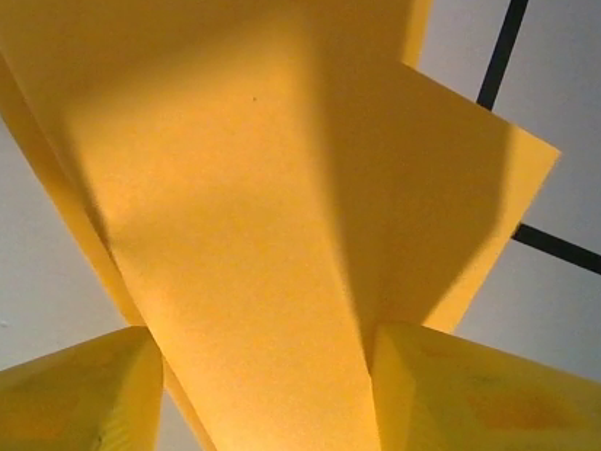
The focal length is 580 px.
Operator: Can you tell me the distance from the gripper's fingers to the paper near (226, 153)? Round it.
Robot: 3cm.
